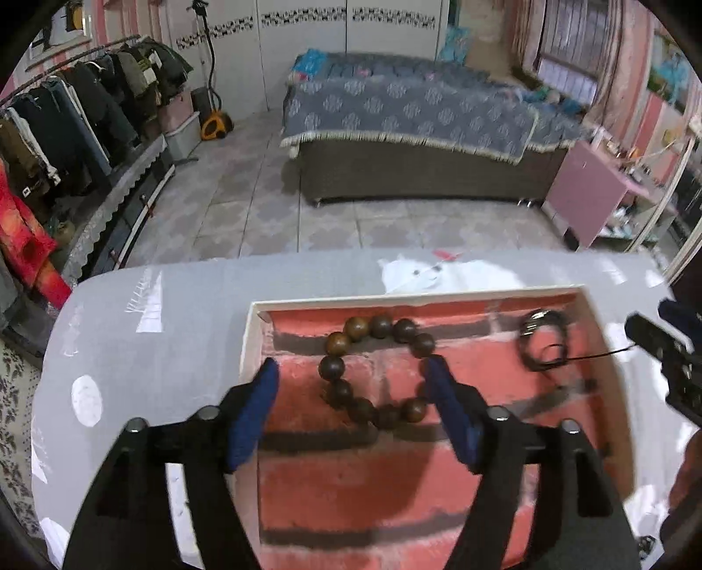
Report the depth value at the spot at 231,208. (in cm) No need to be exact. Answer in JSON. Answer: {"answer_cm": 149}
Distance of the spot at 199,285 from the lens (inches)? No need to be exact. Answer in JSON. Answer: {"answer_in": 10}
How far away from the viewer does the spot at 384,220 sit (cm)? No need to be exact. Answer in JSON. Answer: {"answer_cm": 142}
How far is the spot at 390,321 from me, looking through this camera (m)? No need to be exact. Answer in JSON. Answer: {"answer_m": 0.21}
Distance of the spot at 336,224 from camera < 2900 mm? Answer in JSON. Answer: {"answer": true}
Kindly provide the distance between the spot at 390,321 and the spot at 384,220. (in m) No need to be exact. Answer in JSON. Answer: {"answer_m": 1.28}
